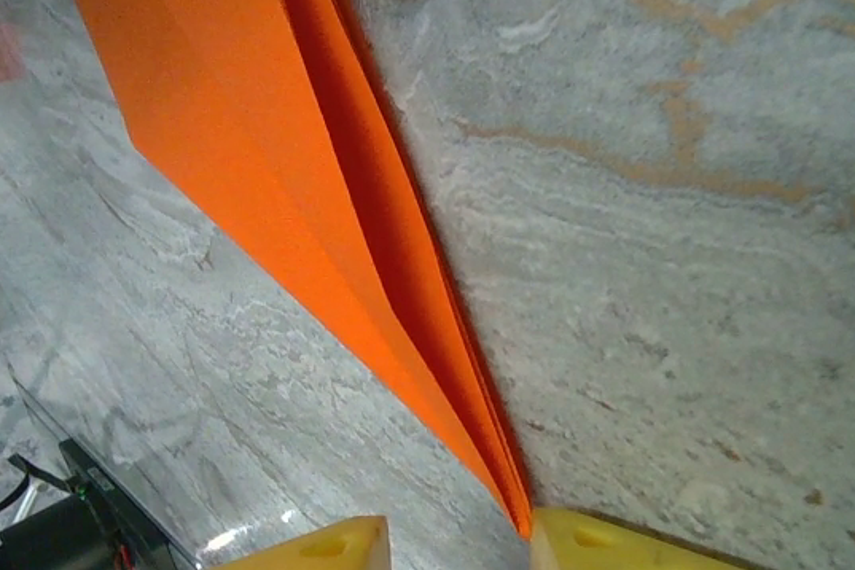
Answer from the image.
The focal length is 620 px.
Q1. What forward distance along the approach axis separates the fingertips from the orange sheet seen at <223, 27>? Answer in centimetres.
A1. 4.8 centimetres

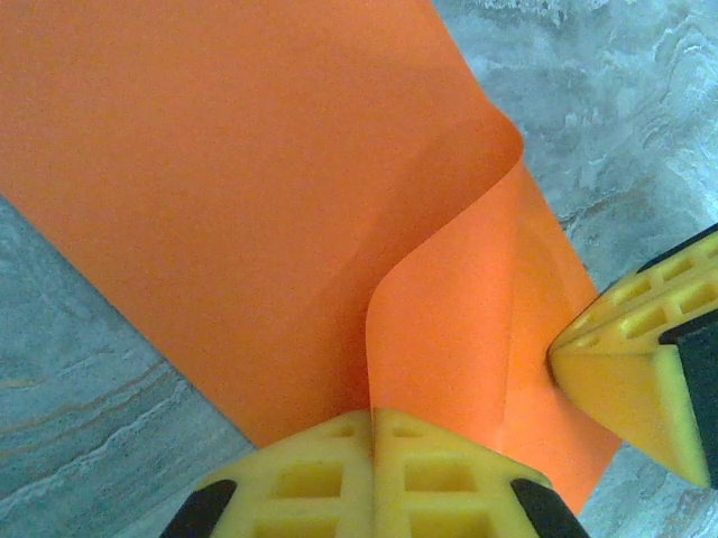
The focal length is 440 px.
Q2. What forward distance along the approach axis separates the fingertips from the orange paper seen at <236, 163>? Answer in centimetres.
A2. 2.1 centimetres

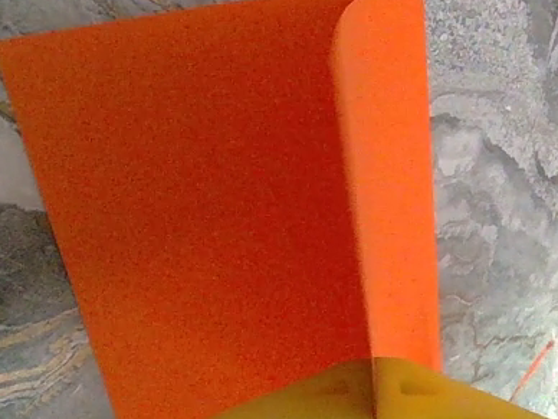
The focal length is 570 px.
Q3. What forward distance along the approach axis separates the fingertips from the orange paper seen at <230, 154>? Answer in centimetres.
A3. 2.1 centimetres

